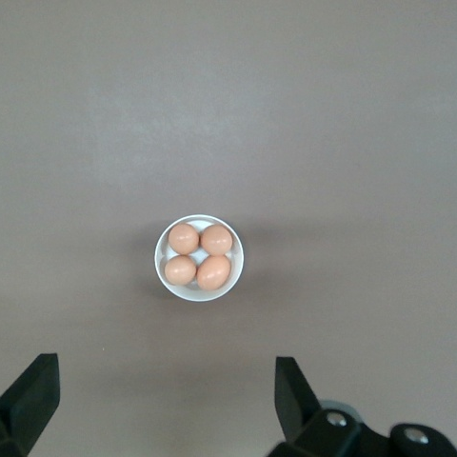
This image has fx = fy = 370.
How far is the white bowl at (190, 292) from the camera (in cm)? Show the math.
True span ~ 12.0 cm
Opposite edges: (155, 258), (243, 258)
Apparent span = 243 - 155 = 88 px
Distance = focal length * true span / apparent span = 370 * 12.0 / 88 = 50.5 cm
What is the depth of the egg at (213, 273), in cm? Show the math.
True span ~ 4.5 cm
Opposite edges: (213, 256), (213, 289)
Apparent span = 289 - 256 = 33 px
Distance = focal length * true span / apparent span = 370 * 4.5 / 33 = 50.5 cm
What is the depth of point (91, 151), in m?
0.522
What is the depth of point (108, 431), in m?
0.587
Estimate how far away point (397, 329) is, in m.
0.564
